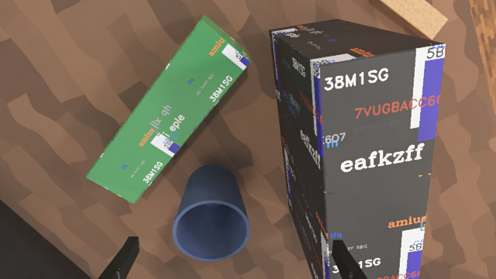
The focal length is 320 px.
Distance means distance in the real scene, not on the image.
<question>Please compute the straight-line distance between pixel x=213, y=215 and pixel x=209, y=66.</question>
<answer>about 19.9 cm</answer>
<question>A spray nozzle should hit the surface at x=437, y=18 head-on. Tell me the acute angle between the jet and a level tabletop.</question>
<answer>about 90°</answer>
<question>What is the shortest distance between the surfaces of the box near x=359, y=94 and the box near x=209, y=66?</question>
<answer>about 2.7 cm</answer>
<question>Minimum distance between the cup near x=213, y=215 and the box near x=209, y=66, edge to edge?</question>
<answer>about 3.8 cm</answer>
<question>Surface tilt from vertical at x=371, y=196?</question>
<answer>about 90°</answer>
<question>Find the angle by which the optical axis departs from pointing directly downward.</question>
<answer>about 25°</answer>
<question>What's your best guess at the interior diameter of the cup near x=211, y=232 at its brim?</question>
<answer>about 7.1 cm</answer>
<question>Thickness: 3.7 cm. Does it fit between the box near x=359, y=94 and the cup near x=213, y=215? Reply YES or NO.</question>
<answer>YES</answer>
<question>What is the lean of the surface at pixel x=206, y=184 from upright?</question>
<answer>about 6°</answer>
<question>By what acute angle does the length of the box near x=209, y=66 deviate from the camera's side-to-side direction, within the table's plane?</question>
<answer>about 50°</answer>
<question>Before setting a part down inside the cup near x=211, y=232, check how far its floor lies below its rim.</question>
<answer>about 8.2 cm</answer>
